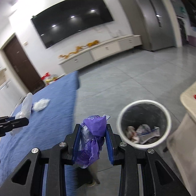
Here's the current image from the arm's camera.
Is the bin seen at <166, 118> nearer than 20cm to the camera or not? No.
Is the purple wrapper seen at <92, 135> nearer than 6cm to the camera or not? No.
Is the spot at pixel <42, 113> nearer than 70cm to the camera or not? Yes.
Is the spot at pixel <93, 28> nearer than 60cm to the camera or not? No.
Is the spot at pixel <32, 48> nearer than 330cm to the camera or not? Yes.
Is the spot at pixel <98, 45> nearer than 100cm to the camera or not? No.
